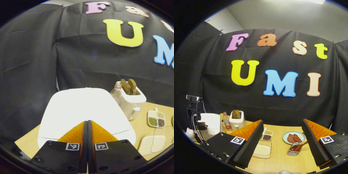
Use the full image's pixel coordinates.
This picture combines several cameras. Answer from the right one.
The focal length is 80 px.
In this photo, of the spot at (x=288, y=130) and the spot at (x=280, y=65), the one closer to the camera is the spot at (x=288, y=130).
Of the spot at (x=219, y=100) and the spot at (x=341, y=85), the camera is farther from the spot at (x=219, y=100).
The image puts the spot at (x=244, y=112) at a depth of 84.0 cm.
The spot at (x=345, y=109) appears at a camera distance of 40.0 cm.
The image puts the spot at (x=228, y=76) at a depth of 85.8 cm.
